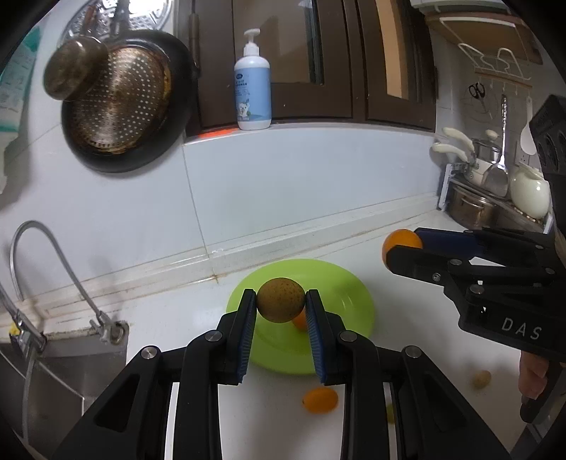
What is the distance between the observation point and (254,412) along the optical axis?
0.189 meters

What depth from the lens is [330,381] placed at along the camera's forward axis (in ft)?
0.212

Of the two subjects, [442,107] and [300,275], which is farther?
[442,107]

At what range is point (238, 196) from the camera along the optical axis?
356 millimetres

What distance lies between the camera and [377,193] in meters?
0.475

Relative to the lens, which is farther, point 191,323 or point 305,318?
point 191,323

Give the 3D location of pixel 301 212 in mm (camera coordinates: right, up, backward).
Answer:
(41, 53, -421)

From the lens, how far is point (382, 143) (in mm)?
410

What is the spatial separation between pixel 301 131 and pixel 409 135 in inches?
12.07

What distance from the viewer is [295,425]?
0.173 m

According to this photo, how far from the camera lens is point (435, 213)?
57.2 centimetres

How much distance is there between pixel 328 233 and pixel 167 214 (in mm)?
316

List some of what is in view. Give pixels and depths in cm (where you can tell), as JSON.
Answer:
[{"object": "tap", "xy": [69, 268]}, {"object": "round brown-green fruit", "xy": [280, 299], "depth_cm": 10.6}, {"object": "green plate", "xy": [340, 297], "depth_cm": 32.6}, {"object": "small orange", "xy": [300, 320]}, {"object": "pot rack", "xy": [495, 202]}]

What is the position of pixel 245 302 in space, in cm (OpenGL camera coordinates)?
(-1.8, -3.2, -10.6)

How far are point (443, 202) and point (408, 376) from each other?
28.62 inches

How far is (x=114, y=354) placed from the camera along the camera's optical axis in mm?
247

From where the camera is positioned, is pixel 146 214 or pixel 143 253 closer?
pixel 146 214

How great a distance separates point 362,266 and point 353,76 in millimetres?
423
